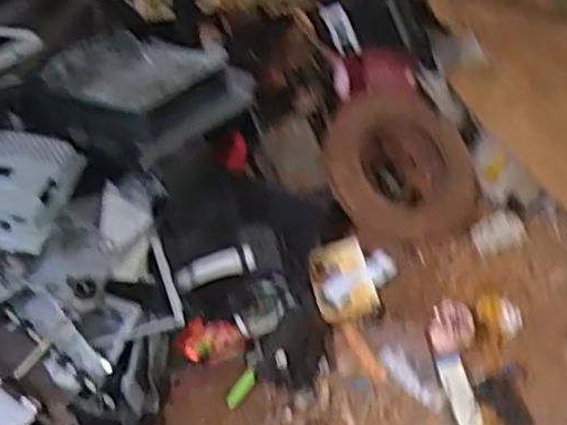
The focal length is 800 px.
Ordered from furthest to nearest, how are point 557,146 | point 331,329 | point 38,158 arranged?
point 557,146 → point 331,329 → point 38,158

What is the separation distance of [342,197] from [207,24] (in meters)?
0.377

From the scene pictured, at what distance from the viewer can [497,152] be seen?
1344 millimetres

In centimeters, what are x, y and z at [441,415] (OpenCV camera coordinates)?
(21.3, 27.4, 105.3)

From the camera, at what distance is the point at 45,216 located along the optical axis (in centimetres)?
102.0

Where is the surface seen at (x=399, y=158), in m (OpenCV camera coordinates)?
(0.182, -0.083, 1.259)

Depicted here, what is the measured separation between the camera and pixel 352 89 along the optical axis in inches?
50.77

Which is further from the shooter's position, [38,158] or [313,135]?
[313,135]

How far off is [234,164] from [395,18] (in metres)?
0.355

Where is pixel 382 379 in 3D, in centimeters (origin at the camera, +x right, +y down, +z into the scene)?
(13.6, 22.8, 107.9)

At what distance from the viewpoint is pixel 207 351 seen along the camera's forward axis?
106.1 cm

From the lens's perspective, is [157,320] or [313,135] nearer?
[157,320]

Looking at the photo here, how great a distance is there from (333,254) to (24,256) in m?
0.424

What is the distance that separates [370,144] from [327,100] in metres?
0.106

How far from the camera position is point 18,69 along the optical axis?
1.055 metres

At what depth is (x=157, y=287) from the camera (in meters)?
1.064

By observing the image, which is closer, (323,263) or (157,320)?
(157,320)

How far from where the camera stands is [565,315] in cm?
113.2

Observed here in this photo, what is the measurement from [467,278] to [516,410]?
8.46 inches

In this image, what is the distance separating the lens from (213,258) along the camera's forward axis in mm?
1101

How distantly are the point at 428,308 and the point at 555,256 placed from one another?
0.241m

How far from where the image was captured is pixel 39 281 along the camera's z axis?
3.249 ft

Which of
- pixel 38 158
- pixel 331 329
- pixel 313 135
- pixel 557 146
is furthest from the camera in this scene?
pixel 557 146
